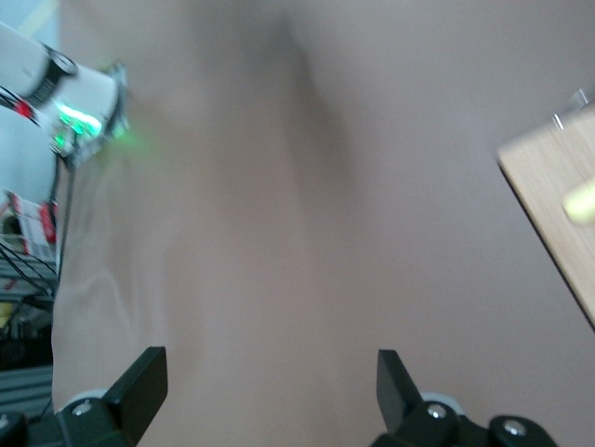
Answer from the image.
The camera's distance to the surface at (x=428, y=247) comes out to 16.7 inches.
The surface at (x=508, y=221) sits 15.3 inches from the camera.
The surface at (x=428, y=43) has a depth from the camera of 18.8 inches.
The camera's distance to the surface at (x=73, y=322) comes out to 28.1 inches.
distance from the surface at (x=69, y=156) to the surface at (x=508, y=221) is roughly 35.8 inches
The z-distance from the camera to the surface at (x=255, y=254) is 21.2 inches.
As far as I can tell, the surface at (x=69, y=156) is 33.2 inches from the camera.
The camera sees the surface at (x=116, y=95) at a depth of 31.8 inches.
